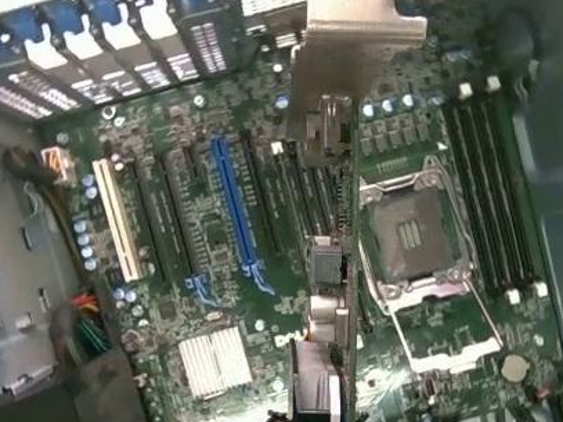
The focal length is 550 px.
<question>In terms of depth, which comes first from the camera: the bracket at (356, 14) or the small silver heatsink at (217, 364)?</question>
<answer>The bracket.</answer>
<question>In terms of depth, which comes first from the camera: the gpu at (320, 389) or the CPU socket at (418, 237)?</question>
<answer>The gpu.</answer>
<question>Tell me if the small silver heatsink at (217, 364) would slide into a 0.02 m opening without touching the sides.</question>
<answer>No.</answer>
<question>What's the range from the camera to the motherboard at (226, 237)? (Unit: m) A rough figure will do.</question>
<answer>Approx. 0.39 m.</answer>
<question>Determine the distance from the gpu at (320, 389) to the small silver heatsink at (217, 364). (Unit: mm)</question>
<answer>Approx. 266 mm.</answer>
